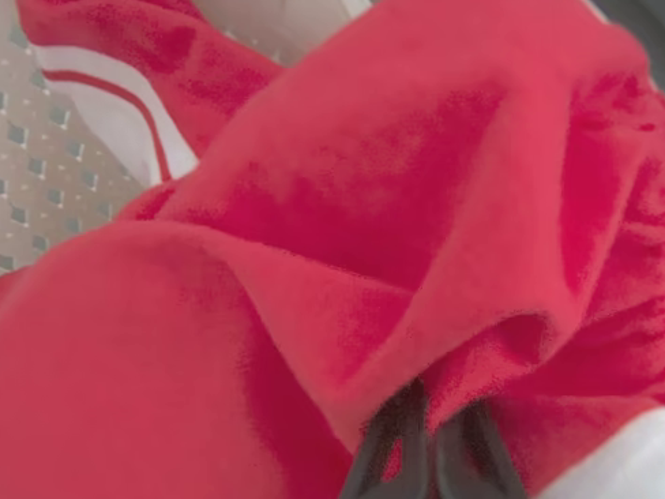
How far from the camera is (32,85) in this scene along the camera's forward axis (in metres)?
0.201

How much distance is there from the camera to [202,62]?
167mm

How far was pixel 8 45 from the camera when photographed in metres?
0.188

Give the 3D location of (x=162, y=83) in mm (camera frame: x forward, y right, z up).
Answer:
(171, -39, 38)

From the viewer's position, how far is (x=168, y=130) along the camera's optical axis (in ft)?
0.568

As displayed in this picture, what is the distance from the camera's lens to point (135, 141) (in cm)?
18.7

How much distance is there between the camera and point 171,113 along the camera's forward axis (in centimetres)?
17.1

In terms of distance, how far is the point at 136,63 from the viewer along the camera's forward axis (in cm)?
17.2

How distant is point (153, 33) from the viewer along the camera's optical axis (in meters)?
0.167

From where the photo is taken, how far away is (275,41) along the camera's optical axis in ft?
0.588
